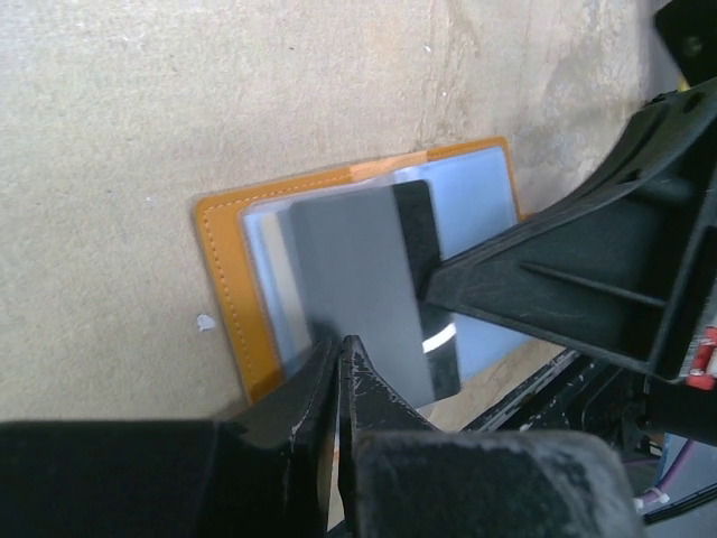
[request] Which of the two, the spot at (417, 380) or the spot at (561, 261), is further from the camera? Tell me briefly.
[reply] The spot at (417, 380) is further away.
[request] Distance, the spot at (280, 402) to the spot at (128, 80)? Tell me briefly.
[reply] ~9.7 centimetres
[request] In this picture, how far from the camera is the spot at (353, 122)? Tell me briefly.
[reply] Approximately 16.4 centimetres.
